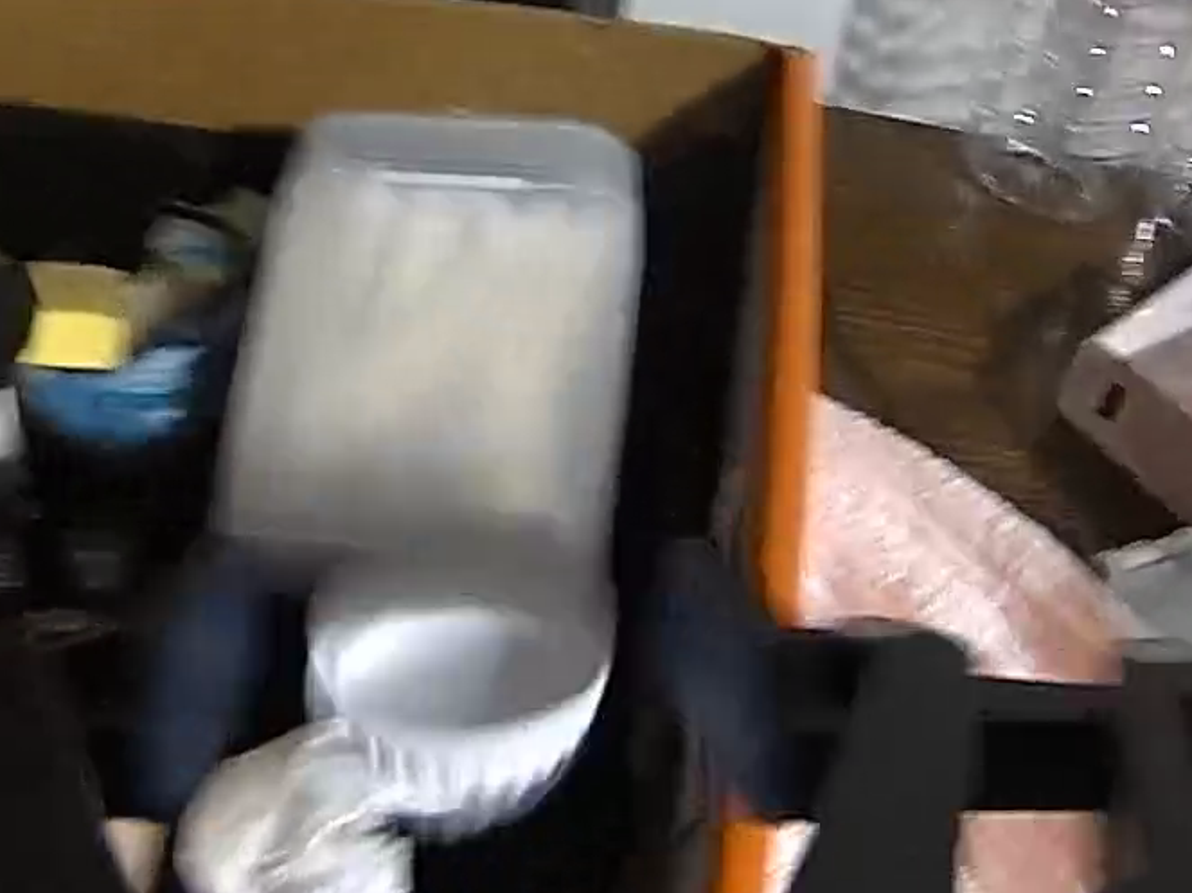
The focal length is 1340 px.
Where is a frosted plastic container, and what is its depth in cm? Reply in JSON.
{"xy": [444, 304], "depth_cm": 22.3}
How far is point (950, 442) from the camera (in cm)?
31.6
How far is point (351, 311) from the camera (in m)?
0.23
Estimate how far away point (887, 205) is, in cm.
38.7
